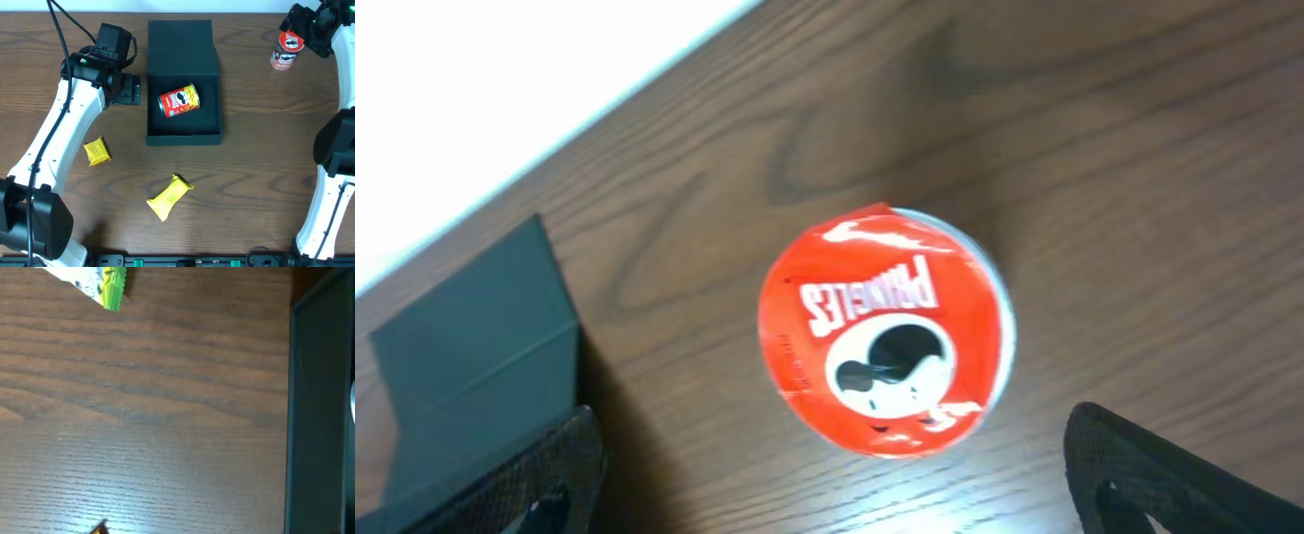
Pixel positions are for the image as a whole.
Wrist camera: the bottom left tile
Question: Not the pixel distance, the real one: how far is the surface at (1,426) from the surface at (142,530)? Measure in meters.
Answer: 0.125

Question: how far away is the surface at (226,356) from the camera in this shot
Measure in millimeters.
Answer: 255

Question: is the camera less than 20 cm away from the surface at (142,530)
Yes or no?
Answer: no

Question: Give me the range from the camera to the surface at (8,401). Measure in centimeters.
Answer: 26.0

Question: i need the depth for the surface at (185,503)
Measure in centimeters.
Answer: 25.8

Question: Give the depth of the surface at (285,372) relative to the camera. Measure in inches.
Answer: 10.0

